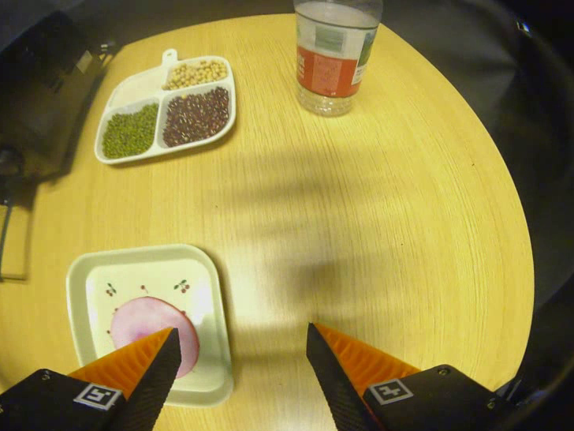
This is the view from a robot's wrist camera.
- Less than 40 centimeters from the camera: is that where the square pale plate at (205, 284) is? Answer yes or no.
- yes
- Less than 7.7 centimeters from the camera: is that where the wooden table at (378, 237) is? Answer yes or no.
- no
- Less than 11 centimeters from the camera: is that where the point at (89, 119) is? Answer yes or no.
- no
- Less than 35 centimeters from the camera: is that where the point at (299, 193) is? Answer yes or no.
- yes
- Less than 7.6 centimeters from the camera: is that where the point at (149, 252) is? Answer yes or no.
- no
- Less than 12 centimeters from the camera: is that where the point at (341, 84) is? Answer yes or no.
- no
